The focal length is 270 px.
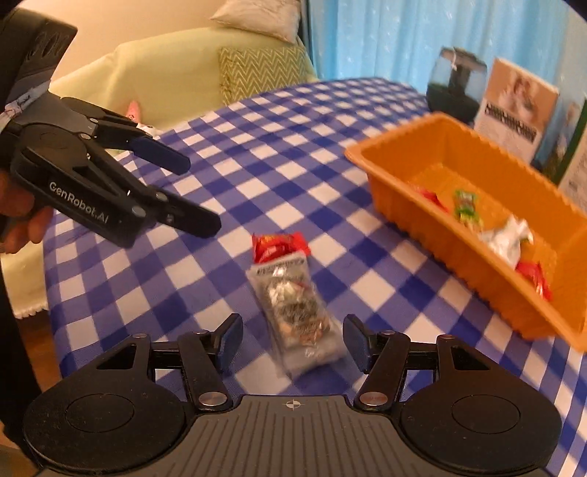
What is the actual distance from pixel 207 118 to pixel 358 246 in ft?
1.161

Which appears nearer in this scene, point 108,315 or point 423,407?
point 423,407

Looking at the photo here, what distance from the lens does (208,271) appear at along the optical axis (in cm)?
22.4

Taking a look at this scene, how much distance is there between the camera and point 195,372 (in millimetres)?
67

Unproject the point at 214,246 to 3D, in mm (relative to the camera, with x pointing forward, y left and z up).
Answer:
(241, 71, 7)

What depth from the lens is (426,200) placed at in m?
0.190

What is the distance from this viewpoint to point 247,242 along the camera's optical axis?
0.802 feet

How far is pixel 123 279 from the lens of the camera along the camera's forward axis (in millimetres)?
216

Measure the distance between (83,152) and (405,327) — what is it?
0.775 feet

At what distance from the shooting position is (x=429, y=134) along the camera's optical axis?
298 mm

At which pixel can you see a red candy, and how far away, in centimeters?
[277,247], 21.4 centimeters

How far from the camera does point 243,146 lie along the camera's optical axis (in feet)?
1.160

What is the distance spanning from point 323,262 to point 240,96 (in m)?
1.129

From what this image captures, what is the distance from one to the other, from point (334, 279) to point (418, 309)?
7.4 centimetres

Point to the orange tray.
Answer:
[436, 204]

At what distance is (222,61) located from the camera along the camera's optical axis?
1022mm

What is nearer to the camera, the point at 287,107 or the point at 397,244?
the point at 397,244

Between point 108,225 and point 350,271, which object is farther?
point 350,271

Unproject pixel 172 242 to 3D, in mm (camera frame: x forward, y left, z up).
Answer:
(244, 114, 11)
